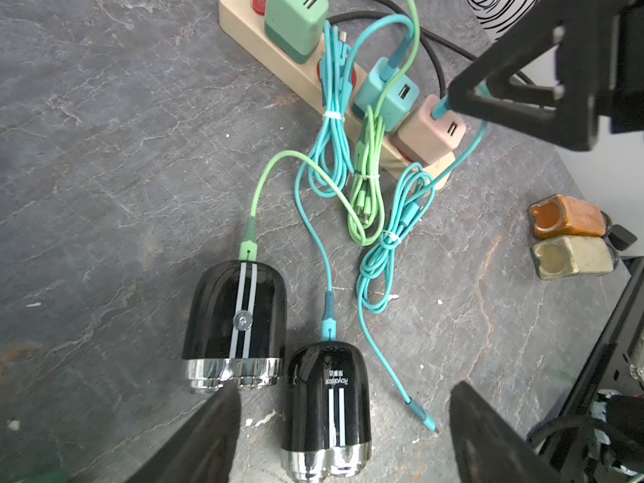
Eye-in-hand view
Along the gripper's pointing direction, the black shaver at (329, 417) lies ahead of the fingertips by 0.041 m.
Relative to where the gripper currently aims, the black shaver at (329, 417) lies 0.010 m left and 0.081 m down.
